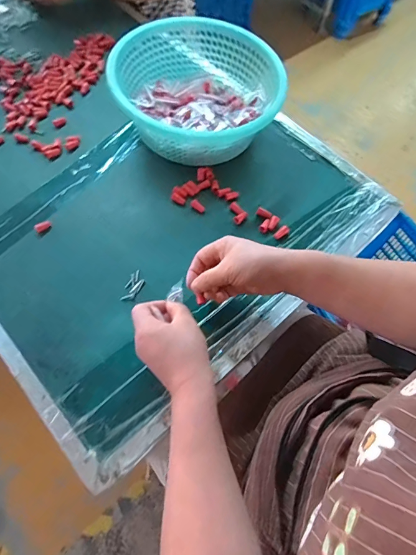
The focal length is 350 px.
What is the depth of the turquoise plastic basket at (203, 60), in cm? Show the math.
Edges: (105, 79), (288, 79)
Actual size ≈ 30.8 cm
Size in pixels = 288 − 105 = 183 px
Distance = focal length × actual size ÷ size in pixels = 350 × 30.8 ÷ 183 = 58.9 cm
